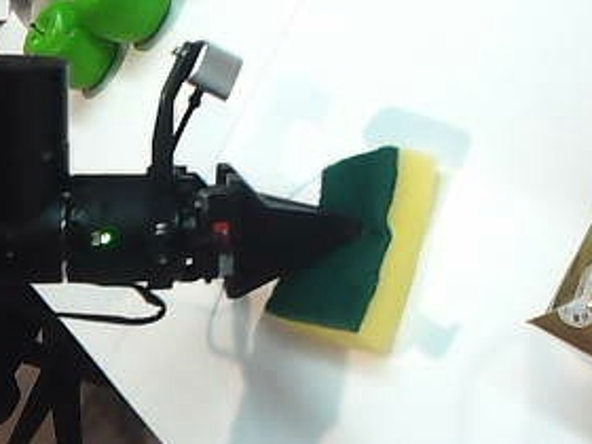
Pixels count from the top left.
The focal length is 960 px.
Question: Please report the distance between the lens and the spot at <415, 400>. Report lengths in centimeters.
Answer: 46.2 centimeters

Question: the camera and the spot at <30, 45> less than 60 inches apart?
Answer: yes

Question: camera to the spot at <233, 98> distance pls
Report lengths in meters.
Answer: 0.696 meters

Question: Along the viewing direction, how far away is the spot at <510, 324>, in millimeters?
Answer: 438 millimeters

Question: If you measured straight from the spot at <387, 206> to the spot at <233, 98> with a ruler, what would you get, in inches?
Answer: 9.0 inches

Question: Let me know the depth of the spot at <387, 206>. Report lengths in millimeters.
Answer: 505 millimeters

